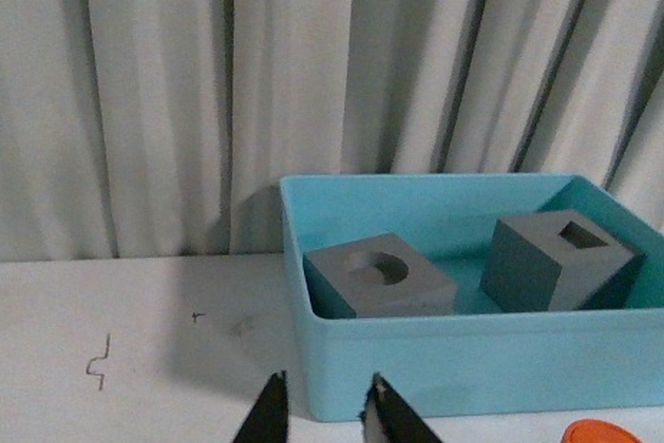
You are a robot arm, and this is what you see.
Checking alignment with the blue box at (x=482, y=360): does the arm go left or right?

Right.

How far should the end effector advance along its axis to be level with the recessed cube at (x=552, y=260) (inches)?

13.3in.

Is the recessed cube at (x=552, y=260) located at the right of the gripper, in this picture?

Yes.

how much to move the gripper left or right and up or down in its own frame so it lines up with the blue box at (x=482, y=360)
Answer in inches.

Right by 5.7in; down by 7.6in.

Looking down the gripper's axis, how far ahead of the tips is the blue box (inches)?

9.2in.

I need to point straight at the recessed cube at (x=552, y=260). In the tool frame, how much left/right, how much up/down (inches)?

Right by 9.3in; down by 6.8in.

